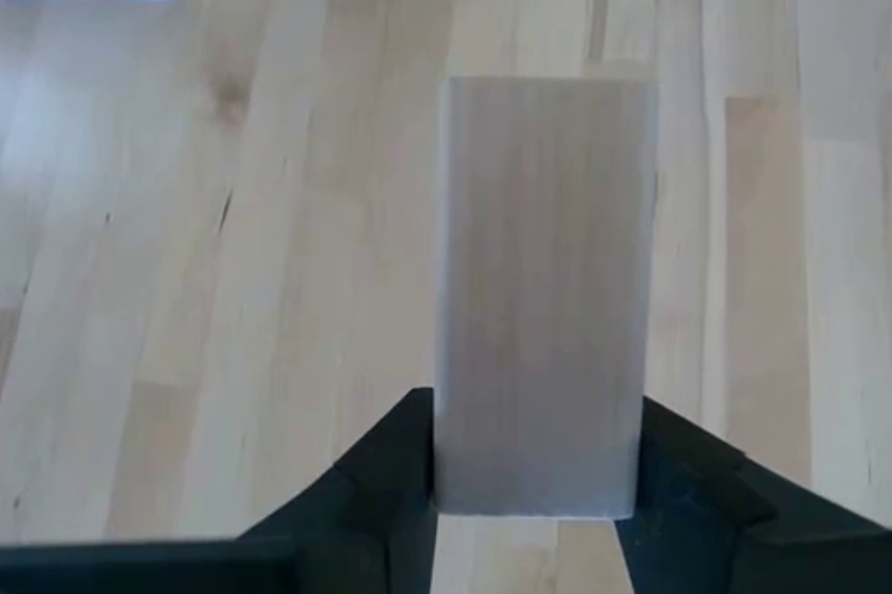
> Across, is the pale wooden block at column 548, row 137 bigger than 50 mm? (yes/no)
no
> Whats the length of the pale wooden block at column 548, row 137
around 65 mm
> Give me the range from the camera to the pale wooden block at column 548, row 137.
around 84 mm
